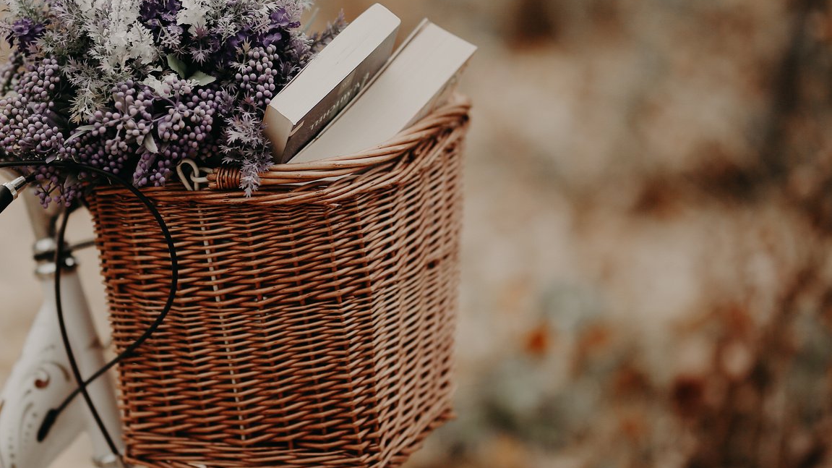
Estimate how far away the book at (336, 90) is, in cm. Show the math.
Edge pixels: (269, 142), (396, 15)
Actual span ≈ 15.9 cm
Span in pixels = √((396 - 269)² + (142 - 15)²) = 180 px
Focal length ≈ 3340 px
Distance = focal length · actual span / span in pixels = 3340 · 15.9 / 180 = 295.0 cm
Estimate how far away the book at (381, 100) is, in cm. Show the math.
Edge pixels: (433, 23), (299, 163)
Actual span ≈ 17.7 cm
Span in pixels = √((433 - 299)² + (163 - 23)²) = 194 px
Distance = focal length · actual span / span in pixels = 3340 · 17.7 / 194 = 304.7 cm
